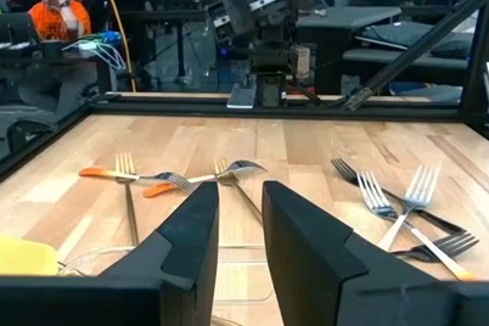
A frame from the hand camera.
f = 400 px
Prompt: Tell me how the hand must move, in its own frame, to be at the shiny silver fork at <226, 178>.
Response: Right: 0.8 inches; down: 7.2 inches; forward: 14.6 inches.

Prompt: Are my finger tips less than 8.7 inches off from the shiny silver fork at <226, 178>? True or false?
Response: False.

